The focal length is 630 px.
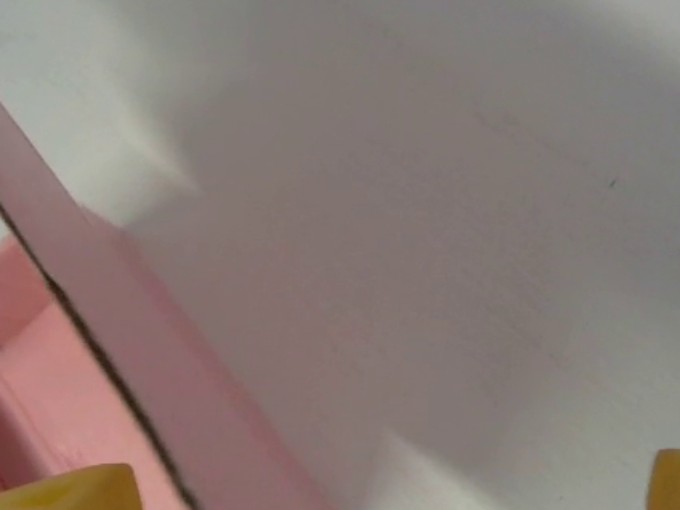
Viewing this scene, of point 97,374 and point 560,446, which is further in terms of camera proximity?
point 97,374

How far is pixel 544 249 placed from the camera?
0.216 meters

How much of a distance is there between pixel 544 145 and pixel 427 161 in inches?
1.69

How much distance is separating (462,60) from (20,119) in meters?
0.196

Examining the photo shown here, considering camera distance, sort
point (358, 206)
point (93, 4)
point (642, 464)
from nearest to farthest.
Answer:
point (642, 464) → point (358, 206) → point (93, 4)

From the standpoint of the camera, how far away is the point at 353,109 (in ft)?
0.802

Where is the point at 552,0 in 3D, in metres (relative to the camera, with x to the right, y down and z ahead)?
(0.081, -0.097, 0.232)

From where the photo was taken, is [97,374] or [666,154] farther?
[97,374]

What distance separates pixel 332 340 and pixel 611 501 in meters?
0.107

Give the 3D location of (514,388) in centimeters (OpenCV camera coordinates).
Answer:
(5.9, 4.5, 21.0)

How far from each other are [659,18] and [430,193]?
10.6 cm

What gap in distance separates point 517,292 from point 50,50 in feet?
0.760

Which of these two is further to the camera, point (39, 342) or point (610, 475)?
point (39, 342)

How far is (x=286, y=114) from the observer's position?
0.826 ft

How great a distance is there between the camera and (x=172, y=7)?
27.6cm

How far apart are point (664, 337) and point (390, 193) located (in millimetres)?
107

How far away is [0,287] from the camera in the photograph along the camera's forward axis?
0.770 ft

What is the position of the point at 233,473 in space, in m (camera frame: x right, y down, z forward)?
(-0.038, 0.079, 0.230)

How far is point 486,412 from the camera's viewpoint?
21.1 centimetres

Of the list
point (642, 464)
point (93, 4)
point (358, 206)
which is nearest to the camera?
point (642, 464)

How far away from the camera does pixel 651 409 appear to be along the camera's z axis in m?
0.198

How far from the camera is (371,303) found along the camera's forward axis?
0.228 meters

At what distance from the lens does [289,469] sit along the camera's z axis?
225 millimetres
